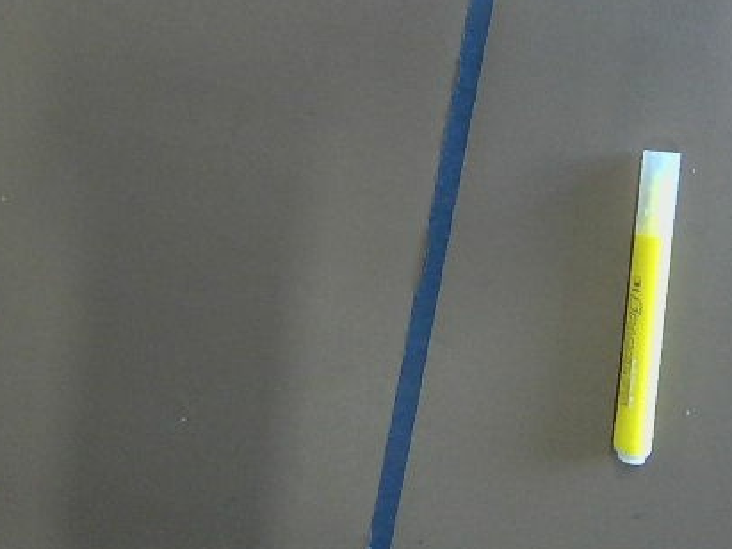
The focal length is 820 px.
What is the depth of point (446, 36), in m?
0.348
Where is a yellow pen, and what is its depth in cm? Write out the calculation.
Pixel: (658, 163)
Opposite edges: (630, 464), (661, 152)
Size in the image = sqrt((661 - 630)**2 + (464 - 152)**2) = 314 px
Real size ~ 13.4 cm
Depth = focal length * real size / size in the image = 820 * 13.4 / 314 = 35.0 cm
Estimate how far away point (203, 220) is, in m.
0.350
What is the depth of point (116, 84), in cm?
34.7
